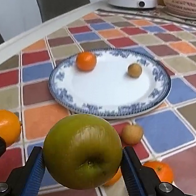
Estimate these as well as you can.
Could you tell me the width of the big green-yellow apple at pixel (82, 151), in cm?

4.6cm

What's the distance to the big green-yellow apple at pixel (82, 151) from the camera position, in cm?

9.6cm

